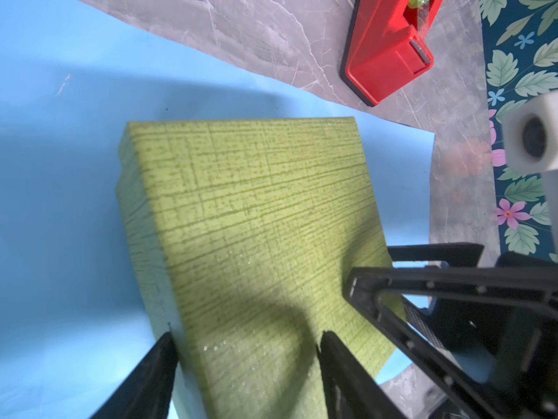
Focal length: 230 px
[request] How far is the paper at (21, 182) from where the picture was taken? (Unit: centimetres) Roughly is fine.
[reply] 11 cm
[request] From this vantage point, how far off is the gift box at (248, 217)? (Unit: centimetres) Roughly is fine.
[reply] 9 cm
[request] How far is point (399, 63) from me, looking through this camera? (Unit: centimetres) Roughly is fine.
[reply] 24 cm
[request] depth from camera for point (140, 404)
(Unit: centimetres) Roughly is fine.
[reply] 6 cm
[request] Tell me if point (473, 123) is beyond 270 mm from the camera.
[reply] yes
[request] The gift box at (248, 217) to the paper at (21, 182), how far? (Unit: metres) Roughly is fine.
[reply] 0.12 m
